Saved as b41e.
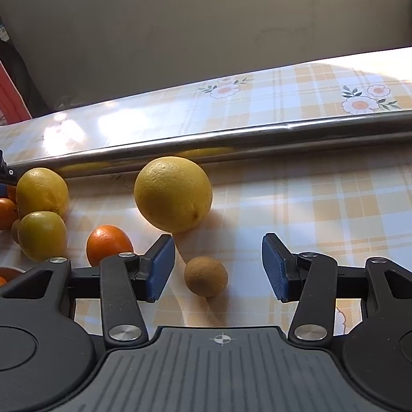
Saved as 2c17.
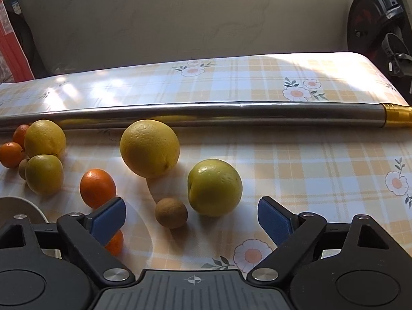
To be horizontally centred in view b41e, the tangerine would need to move right.
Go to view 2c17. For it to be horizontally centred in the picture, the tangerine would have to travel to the right.
